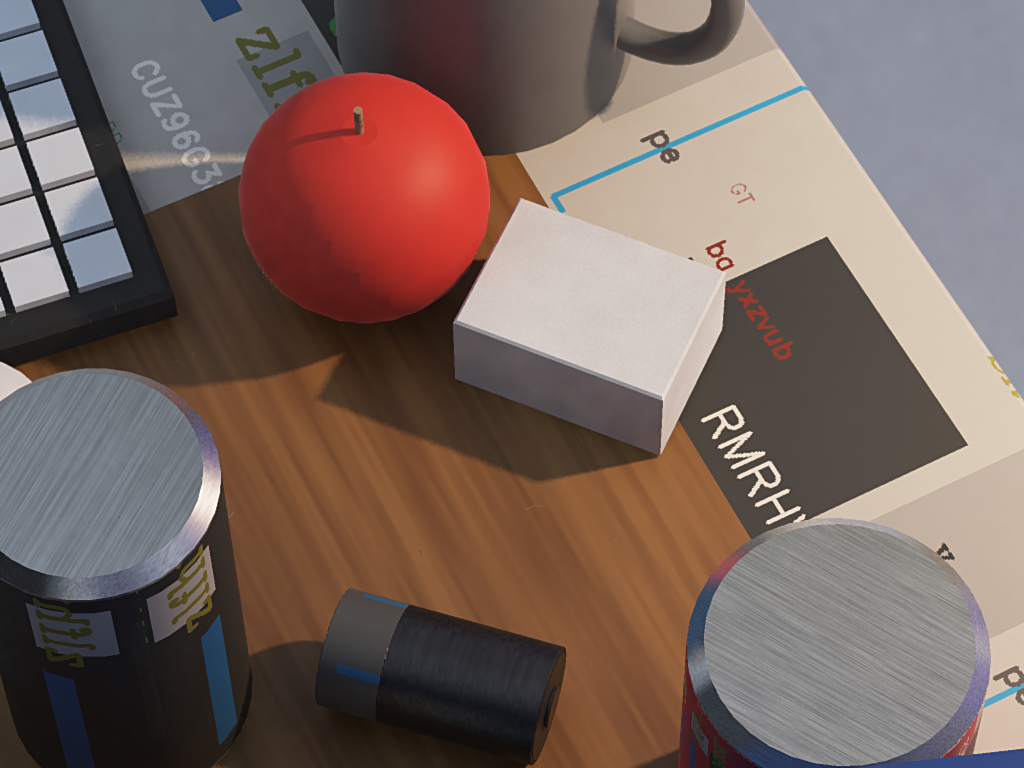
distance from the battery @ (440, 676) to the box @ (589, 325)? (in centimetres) About 11.7 centimeters, straight-line.
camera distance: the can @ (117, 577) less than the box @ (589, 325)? yes
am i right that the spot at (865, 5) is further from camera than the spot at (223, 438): yes
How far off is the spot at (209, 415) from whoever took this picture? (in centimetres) Roughly 106.7 centimeters.
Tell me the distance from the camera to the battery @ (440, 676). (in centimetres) Around 98.8 centimeters.
